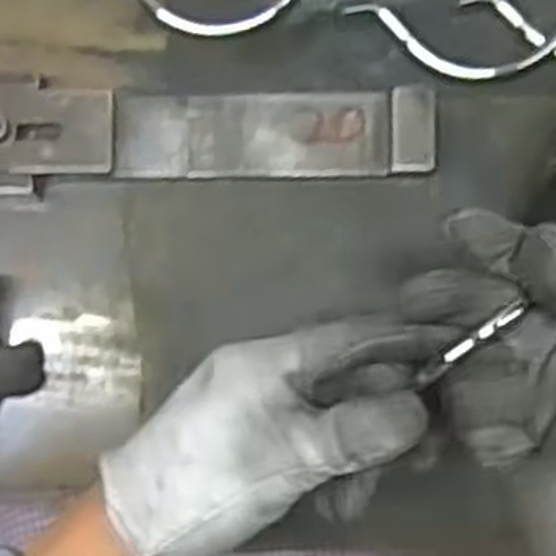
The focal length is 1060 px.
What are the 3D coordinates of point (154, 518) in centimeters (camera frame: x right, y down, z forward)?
(-4.2, 8.1, 35.0)

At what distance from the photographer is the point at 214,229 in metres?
0.518

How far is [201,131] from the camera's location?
51.8 cm

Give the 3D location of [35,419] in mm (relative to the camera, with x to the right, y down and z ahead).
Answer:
(-121, 70, 519)

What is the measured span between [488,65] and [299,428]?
255 mm

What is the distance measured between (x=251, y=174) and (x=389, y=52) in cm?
8.8

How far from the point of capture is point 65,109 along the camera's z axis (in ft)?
1.676

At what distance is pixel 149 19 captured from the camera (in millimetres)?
541

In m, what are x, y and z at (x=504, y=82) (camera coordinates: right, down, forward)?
(0.107, -0.093, 0.533)

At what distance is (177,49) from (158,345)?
0.148 metres

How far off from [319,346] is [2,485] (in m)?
0.229

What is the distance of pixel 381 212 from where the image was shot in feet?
1.699

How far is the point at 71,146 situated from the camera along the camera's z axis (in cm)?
50.8

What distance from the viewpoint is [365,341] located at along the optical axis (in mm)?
376

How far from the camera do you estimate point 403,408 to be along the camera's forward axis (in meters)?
0.335

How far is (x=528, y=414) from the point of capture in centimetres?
37.4
